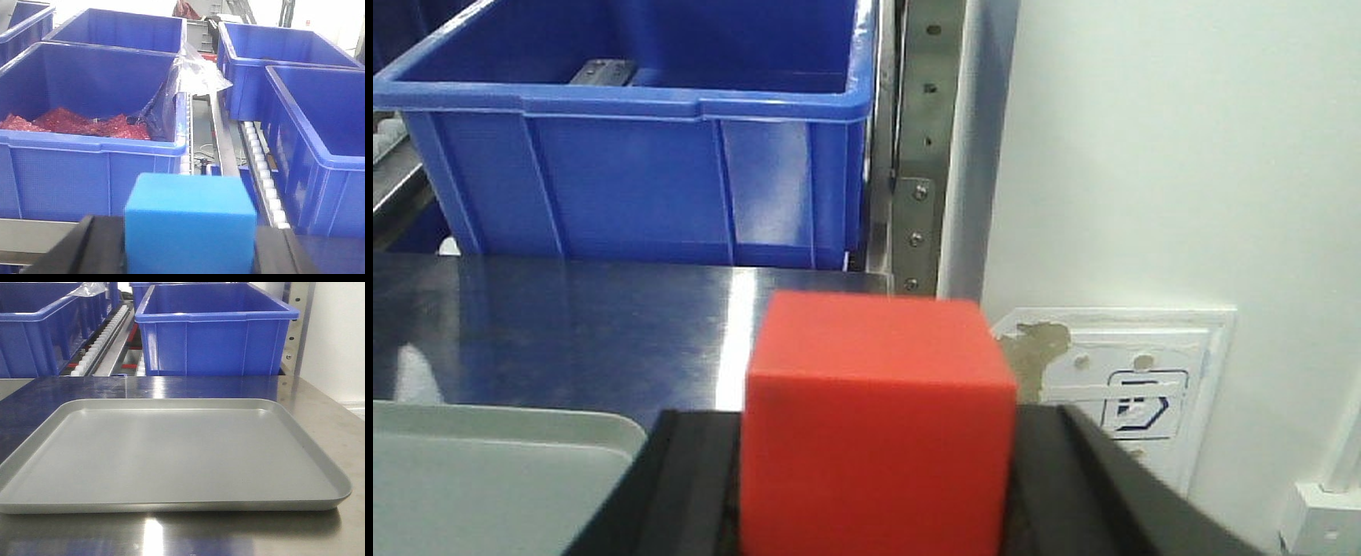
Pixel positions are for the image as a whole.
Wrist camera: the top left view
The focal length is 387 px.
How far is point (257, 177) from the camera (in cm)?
83.3
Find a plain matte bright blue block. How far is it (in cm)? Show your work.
Location: (189, 255)
Endpoints: (125, 247), (253, 251)
Span in the image = sqrt((253 - 125)**2 + (251 - 247)**2) = 128 px
Actual span ~ 3.3 cm
Distance from the camera = focal length * actual span / span in the image = 387 * 3.3 / 128 = 10.0 cm
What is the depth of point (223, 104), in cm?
107.3
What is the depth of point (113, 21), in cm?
132.8
